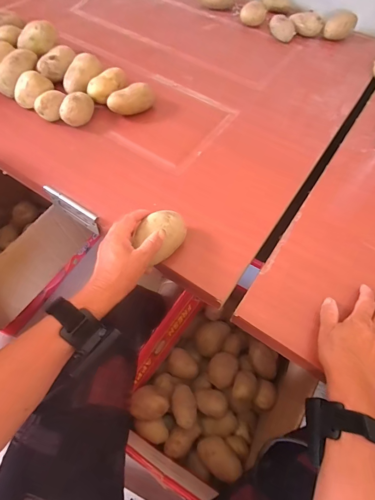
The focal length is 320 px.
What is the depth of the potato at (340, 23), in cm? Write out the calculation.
Opposite edges: (323, 25), (356, 25)
Real size ≈ 7.3 cm
Apparent size = 356 − 323 = 33 px
Distance = focal length × real size ÷ apparent size = 320 × 7.3 ÷ 33 = 70.8 cm
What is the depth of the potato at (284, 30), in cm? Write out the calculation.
Opposite edges: (282, 14), (282, 42)
Real size ≈ 6.4 cm
Apparent size = 42 − 14 = 28 px
Distance = focal length × real size ÷ apparent size = 320 × 6.4 ÷ 28 = 73.1 cm
